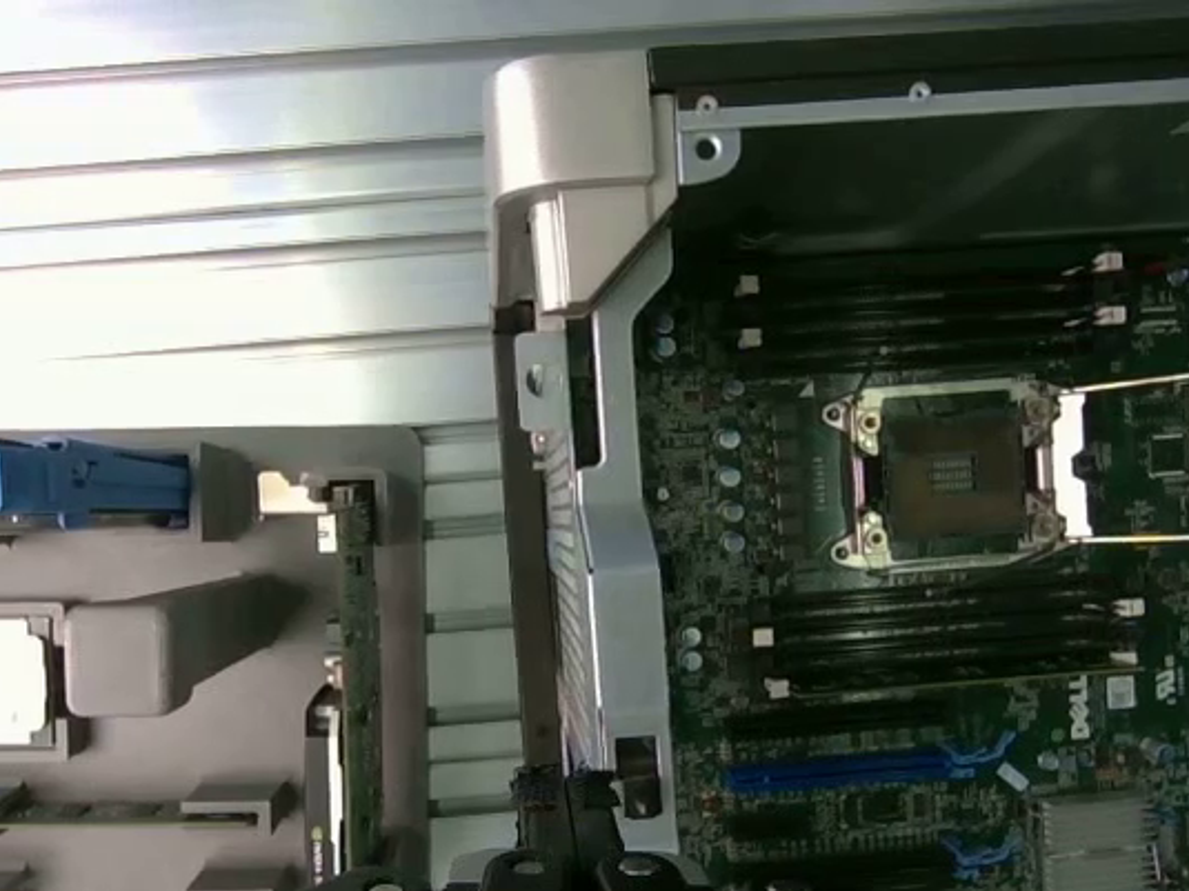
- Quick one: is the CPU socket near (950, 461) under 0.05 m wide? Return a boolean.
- false
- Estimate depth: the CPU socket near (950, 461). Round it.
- 0.35 m
